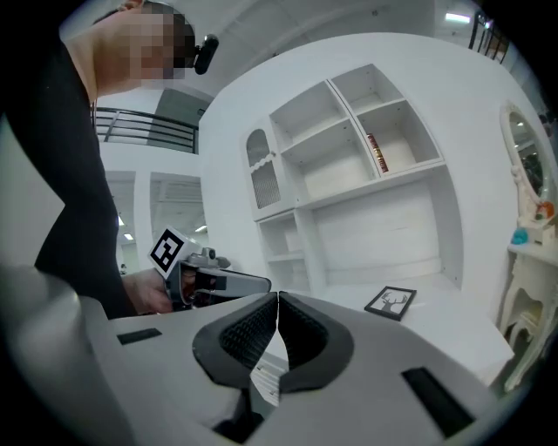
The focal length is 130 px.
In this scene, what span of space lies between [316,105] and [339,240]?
0.879 metres

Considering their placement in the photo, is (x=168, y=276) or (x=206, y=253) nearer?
(x=168, y=276)

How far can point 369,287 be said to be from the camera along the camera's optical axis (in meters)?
0.585

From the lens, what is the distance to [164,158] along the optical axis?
1.454 metres

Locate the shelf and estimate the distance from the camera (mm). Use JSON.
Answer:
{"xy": [328, 187], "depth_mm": 777}

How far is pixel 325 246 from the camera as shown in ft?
2.709

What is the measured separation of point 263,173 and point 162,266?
706 mm

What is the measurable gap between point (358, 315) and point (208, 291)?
17.5cm

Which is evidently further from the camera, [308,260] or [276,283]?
[276,283]

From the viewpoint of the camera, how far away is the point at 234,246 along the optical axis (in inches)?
55.87

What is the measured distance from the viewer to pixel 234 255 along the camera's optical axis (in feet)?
4.721

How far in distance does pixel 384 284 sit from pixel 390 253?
0.170 meters

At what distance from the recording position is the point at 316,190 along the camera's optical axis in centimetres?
82.5

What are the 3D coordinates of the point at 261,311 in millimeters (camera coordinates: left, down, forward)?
(12, 60, 83)

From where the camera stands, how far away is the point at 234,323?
2.34 inches

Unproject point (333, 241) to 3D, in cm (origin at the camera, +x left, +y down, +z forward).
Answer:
(-34.7, 9.9, 79.4)

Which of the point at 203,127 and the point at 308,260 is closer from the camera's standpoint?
the point at 308,260

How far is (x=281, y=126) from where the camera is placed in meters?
0.784
